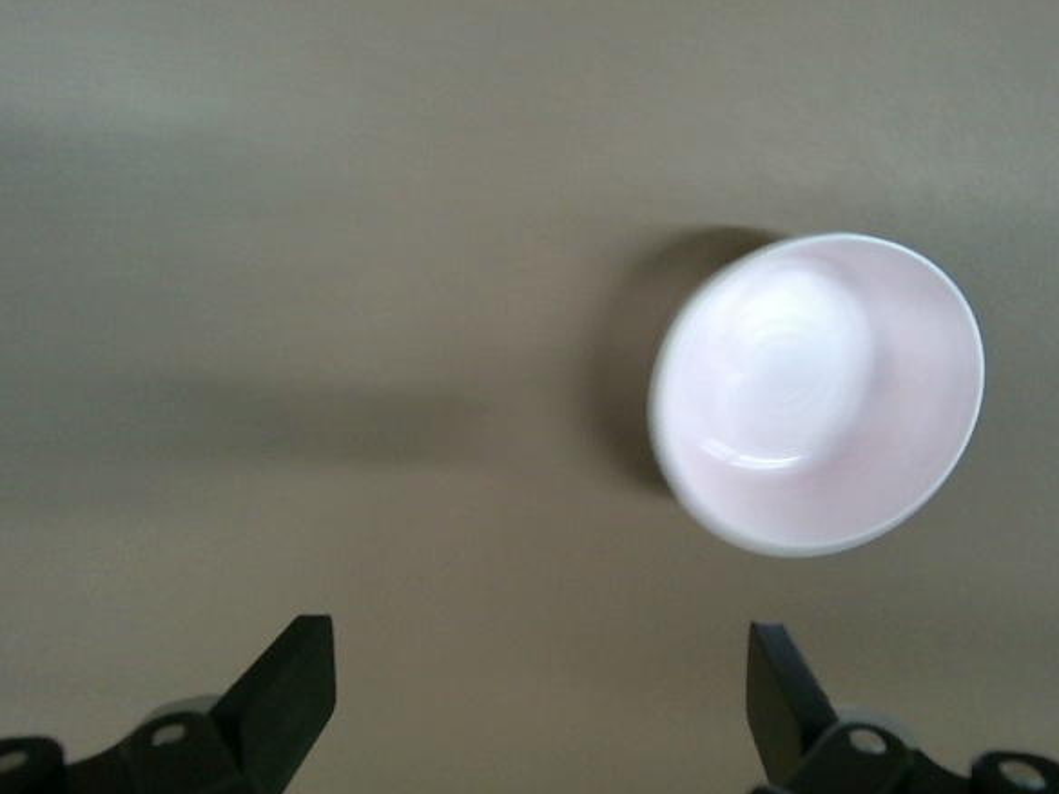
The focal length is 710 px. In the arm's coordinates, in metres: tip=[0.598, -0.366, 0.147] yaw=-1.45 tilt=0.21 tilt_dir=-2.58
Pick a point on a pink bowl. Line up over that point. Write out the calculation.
Pink bowl: at (816, 388)
Going straight down, the gripper lands at: (531, 455)
Offset right in the image: about 0.116 m
Offset up in the image: about 0.028 m
Image right, in the arm's axes = (cos(yaw), sin(yaw)) = (cos(-1.45), sin(-1.45)) = (0.121, -0.993)
Image up, in the arm's axes = (-sin(yaw), cos(yaw)) = (0.993, 0.121)
Move = offset right * image right + offset up * image up = 0.116 * (0.121, -0.993) + 0.028 * (0.993, 0.121) = (0.042, -0.112) m
Target = tip + move = (0.598, -0.366) + (0.042, -0.112) = (0.640, -0.478) m
Length of the move = sqrt(0.042^2 + (-0.112)^2) = 0.120 m
Lined up before the move (within 0.02 m)? 0.120 >= 0.02, so no
